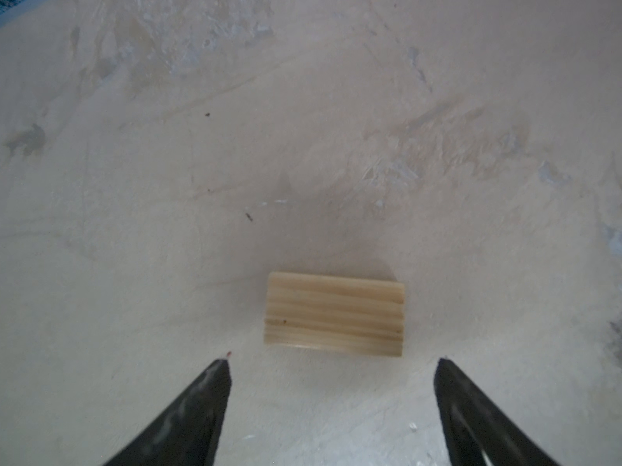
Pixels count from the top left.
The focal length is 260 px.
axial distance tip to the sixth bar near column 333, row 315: 2.4 centimeters.
